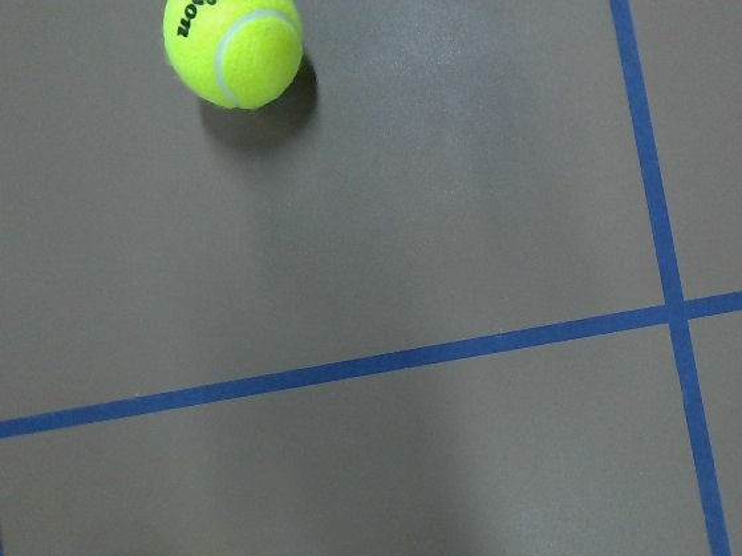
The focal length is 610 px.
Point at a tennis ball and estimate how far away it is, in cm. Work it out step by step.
Position in the image: (234, 49)
Edges: (167, 54), (301, 54)
Apparent span = 301 - 167 = 134 px
Real span ~ 6.5 cm
Distance from the camera = focal length * real span / apparent span = 610 * 6.5 / 134 = 29.6 cm
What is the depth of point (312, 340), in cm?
34.4
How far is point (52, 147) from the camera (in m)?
0.358
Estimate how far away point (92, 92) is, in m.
0.357
